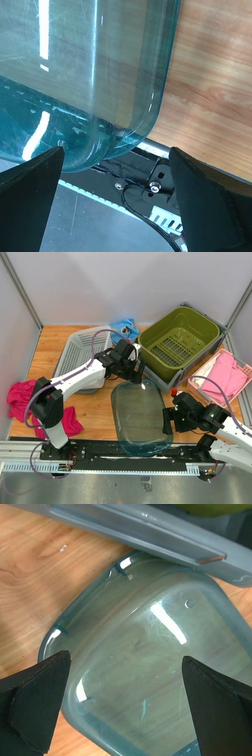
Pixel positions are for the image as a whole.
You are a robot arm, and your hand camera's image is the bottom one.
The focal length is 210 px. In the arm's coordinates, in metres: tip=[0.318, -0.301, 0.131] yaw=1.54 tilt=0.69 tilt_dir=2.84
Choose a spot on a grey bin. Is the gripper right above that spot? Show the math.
Grey bin: at (165, 530)
Spot straight below the gripper: (106, 627)
Error right in the picture: about 0.035 m
Error up in the picture: about 0.095 m
Picture right, in the arm's axes = (cos(yaw), sin(yaw)) = (cos(1.54), sin(1.54)) = (0.031, 1.000)
Picture up, in the arm's axes = (-sin(yaw), cos(yaw)) = (-1.000, 0.031)
Move = error right * picture right + error up * picture up = 0.035 * (0.031, 1.000) + 0.095 * (-1.000, 0.031) = (-0.094, 0.038) m
Goal = tip + move = (0.318, -0.301) + (-0.094, 0.038) = (0.224, -0.263) m
Distance to move = sqrt((-0.094)^2 + 0.038^2) = 0.101 m
Lined up (within 0.02 m)? 0.101 >= 0.02, so no
